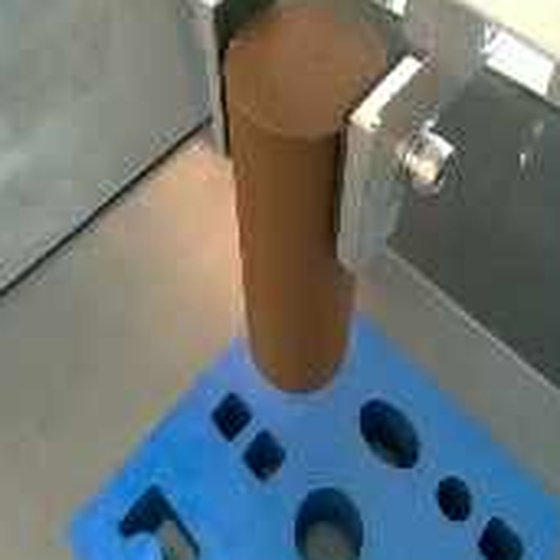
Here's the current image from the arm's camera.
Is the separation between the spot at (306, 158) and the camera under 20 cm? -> yes
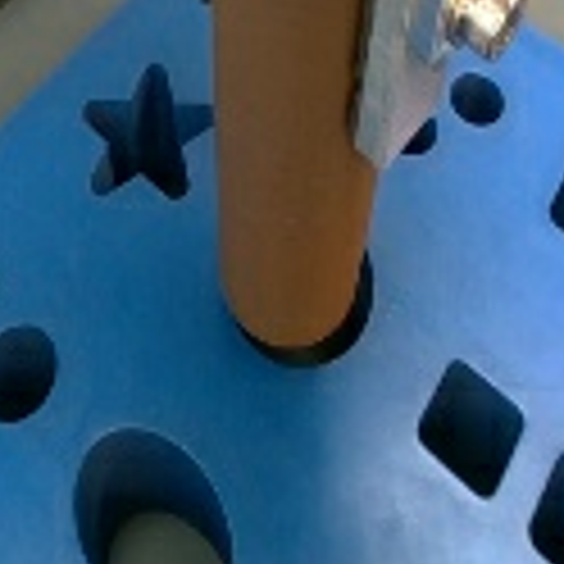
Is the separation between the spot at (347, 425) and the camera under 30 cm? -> yes
